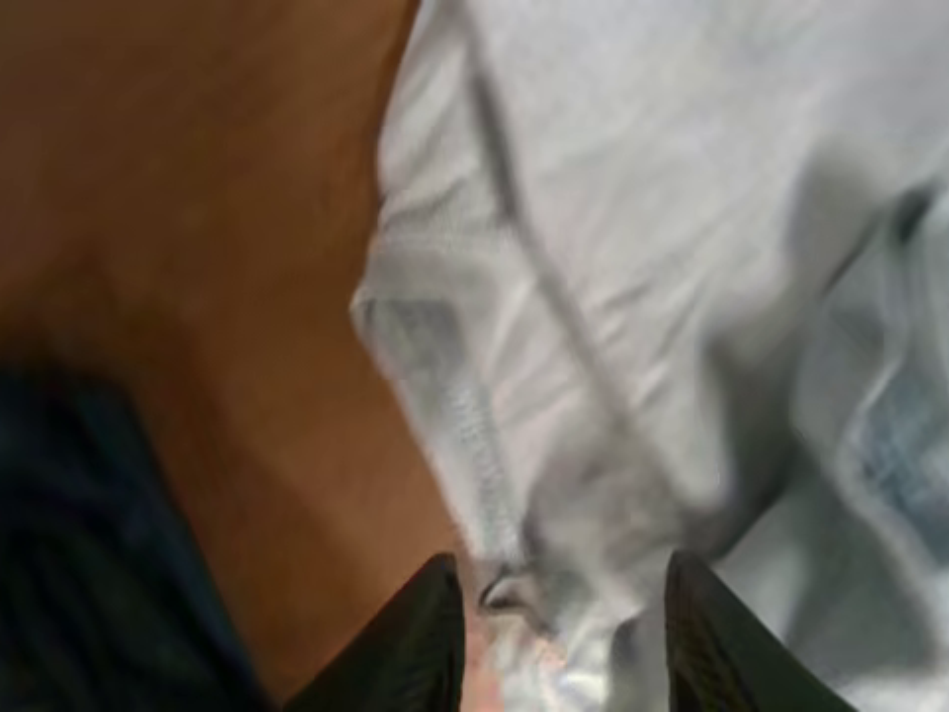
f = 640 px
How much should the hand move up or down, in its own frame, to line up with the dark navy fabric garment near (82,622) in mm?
82 millimetres down
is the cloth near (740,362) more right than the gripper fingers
yes
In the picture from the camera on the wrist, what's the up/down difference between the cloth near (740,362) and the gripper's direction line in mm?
4 millimetres up
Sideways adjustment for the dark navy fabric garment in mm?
145 millimetres to the left
